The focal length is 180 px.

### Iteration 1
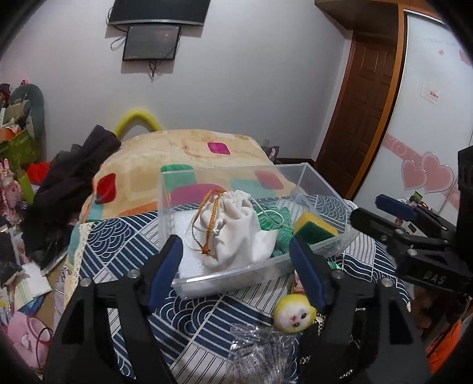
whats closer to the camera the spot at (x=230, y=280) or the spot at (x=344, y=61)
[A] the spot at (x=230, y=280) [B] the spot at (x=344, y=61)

[A]


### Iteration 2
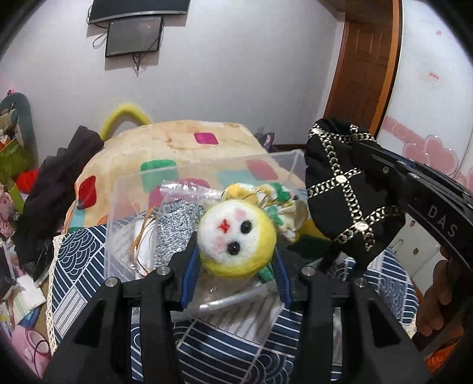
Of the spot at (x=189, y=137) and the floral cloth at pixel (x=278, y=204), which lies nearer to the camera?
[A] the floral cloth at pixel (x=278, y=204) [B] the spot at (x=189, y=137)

[A]

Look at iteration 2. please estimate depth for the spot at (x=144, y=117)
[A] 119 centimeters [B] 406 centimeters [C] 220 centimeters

[A]

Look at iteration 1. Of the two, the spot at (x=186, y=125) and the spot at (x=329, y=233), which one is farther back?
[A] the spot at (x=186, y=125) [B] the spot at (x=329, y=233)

[A]

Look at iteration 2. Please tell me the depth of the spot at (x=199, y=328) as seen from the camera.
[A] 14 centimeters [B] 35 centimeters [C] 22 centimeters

[A]

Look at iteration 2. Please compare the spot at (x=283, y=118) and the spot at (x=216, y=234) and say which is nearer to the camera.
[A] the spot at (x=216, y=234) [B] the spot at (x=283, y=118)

[A]

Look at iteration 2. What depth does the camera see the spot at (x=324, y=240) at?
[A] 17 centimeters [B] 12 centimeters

[A]

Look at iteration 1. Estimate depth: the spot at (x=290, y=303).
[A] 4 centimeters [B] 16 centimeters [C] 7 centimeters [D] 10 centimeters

[B]

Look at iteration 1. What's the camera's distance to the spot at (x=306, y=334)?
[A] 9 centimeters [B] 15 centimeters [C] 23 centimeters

[B]

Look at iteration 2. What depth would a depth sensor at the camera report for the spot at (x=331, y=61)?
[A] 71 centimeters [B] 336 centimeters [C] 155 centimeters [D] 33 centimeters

[C]

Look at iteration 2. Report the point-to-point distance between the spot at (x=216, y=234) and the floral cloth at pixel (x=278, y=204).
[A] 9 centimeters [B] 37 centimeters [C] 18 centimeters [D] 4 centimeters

[A]

